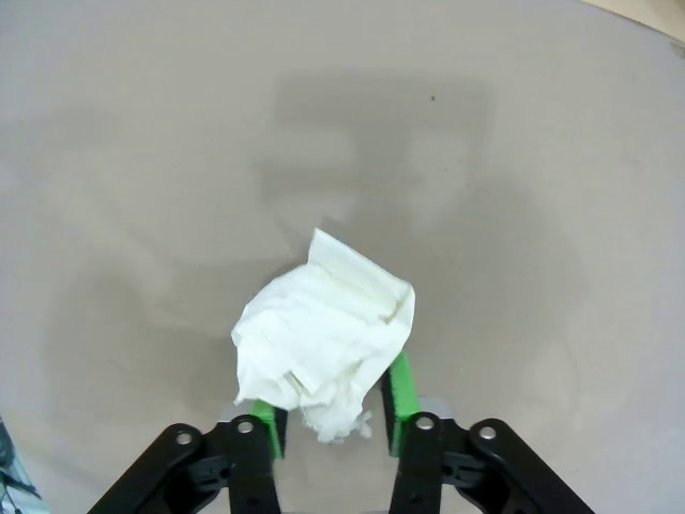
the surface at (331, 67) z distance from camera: 5.1 in
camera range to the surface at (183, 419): 6.5 in
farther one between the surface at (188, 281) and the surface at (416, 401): the surface at (188, 281)
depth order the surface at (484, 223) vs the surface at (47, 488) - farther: the surface at (47, 488)
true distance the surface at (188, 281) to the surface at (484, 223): 4.6 in
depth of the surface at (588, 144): 5.1 in
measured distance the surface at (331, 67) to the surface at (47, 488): 12.7 in
